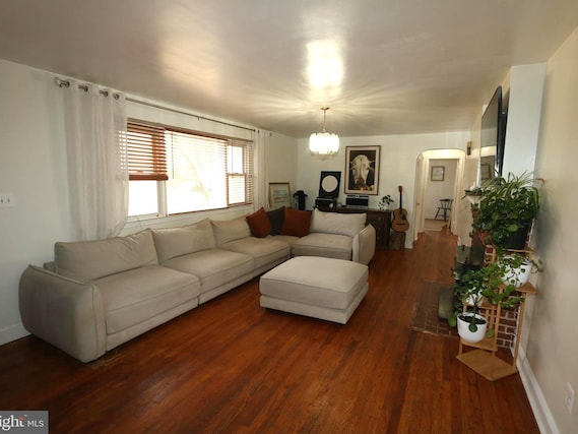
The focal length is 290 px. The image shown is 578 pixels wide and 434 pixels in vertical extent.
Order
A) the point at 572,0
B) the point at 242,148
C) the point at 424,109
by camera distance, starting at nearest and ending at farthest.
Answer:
the point at 572,0 < the point at 424,109 < the point at 242,148

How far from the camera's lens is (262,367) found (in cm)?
218

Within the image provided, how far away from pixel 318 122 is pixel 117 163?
9.35 feet

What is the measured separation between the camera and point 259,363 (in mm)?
2230

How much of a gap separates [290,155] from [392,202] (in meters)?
2.38

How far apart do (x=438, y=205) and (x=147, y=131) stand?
899 cm

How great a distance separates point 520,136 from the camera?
2.10 meters

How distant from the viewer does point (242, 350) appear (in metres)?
2.40

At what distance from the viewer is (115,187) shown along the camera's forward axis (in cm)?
308

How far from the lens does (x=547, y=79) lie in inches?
78.9

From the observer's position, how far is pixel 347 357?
229cm

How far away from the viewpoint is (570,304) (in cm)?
145

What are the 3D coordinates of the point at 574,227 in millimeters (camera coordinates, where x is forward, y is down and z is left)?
(1474, 53, -1505)

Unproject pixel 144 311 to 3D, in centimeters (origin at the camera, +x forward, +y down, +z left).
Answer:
(251, 79, 119)

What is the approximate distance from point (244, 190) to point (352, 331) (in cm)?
323

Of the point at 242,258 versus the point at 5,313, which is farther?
the point at 242,258

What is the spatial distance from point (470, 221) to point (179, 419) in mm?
3828

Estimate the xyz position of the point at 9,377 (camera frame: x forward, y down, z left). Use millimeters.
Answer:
(2122, 1107, 1919)

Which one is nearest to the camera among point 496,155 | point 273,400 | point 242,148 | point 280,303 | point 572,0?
point 572,0

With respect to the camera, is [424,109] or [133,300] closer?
[133,300]

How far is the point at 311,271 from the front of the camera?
2994mm

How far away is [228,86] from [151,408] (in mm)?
2646

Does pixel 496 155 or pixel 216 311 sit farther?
pixel 216 311
